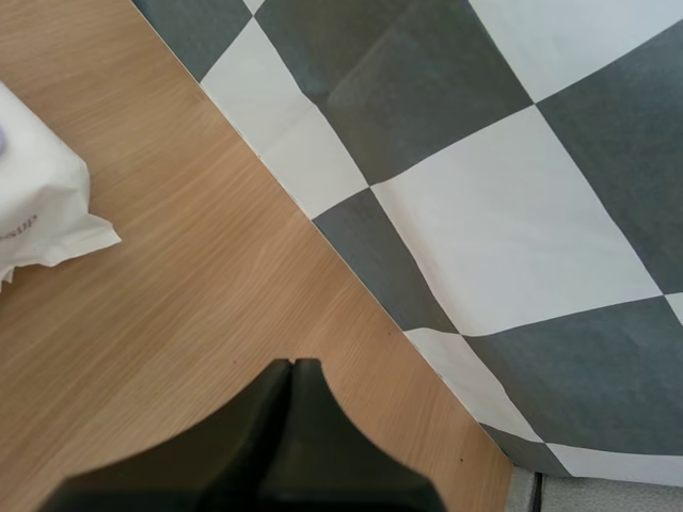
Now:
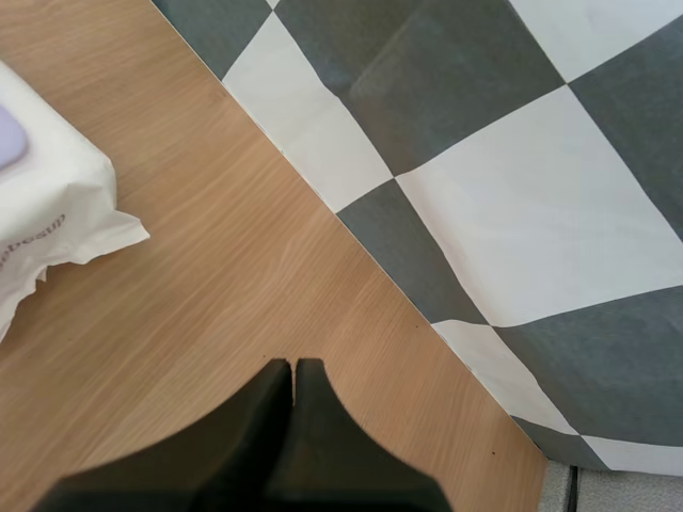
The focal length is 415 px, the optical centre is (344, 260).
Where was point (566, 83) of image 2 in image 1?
[534, 103]
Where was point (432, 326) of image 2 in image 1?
[404, 334]
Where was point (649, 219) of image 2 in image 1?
[610, 236]
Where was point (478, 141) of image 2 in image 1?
[451, 154]
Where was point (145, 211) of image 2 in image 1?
[116, 213]
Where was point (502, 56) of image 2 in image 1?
[474, 74]
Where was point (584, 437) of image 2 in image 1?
[548, 445]
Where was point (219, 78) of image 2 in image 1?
[197, 80]
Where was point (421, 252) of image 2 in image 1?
[394, 260]
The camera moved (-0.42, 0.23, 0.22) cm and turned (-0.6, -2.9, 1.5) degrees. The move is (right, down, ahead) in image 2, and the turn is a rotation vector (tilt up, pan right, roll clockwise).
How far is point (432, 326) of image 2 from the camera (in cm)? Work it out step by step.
Match in image 1: (404, 334)
Lens distortion: small
Corrected for the turn = (404, 334) rotated by (0.6, 2.9, -1.5) degrees = (427, 328)
Shift in x = 427 - 432 = -5 px, too small to triangulate
Estimated depth ~ 45.0 cm
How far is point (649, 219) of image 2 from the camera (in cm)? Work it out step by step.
Match in image 1: (610, 236)
Lens distortion: small
Corrected for the turn = (610, 236) rotated by (0.6, 2.9, -1.5) degrees = (640, 223)
Shift in x = 640 - 649 = -9 px, too small to triangulate
Estimated depth ~ 24.1 cm
